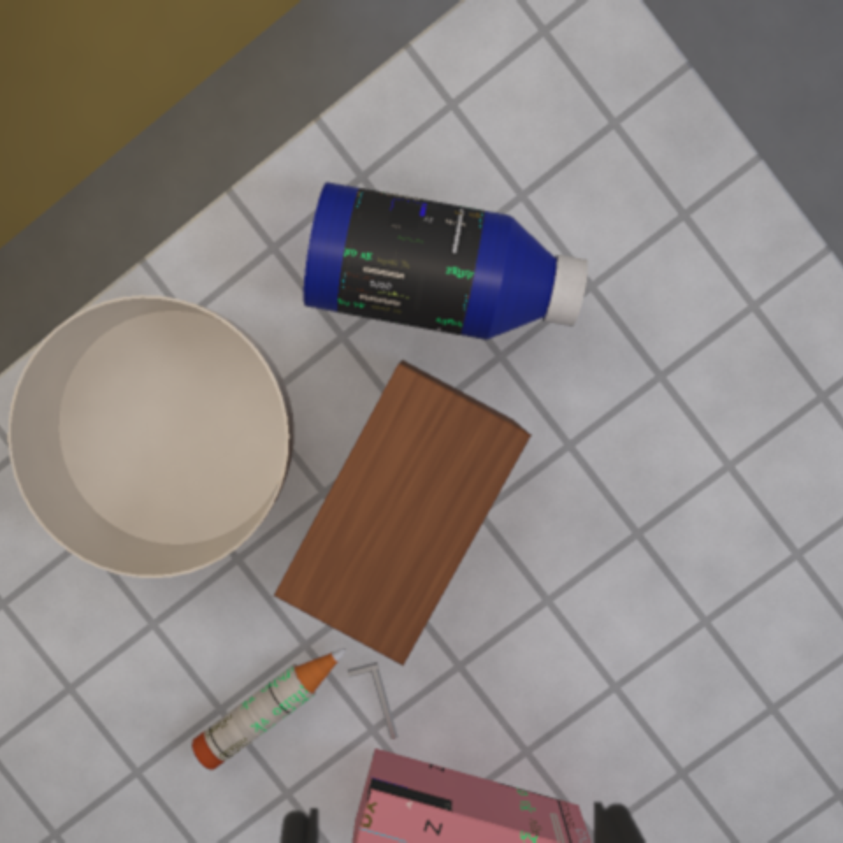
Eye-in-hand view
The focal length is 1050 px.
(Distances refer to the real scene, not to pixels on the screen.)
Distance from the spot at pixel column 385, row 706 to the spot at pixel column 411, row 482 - 15cm
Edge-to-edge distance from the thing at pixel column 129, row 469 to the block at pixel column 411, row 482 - 2cm
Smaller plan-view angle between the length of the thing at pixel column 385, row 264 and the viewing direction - 80 deg
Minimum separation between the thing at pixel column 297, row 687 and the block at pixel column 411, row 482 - 3cm
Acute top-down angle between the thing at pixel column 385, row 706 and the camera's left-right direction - 75 deg
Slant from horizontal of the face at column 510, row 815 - 90 deg
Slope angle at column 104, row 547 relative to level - 86 deg
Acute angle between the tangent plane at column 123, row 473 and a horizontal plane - 0 deg
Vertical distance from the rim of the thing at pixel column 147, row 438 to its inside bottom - 5cm
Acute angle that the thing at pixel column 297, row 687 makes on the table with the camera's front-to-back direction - 52 deg
